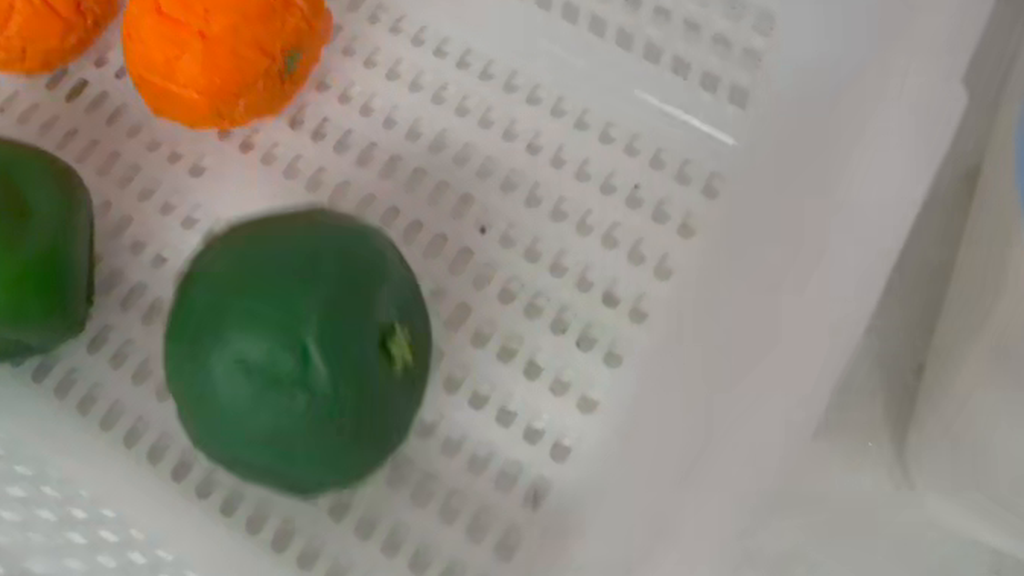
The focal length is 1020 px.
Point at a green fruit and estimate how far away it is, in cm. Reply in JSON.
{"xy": [298, 339], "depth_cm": 25.2}
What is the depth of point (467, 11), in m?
0.375
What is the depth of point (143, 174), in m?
0.355
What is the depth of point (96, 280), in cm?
34.0
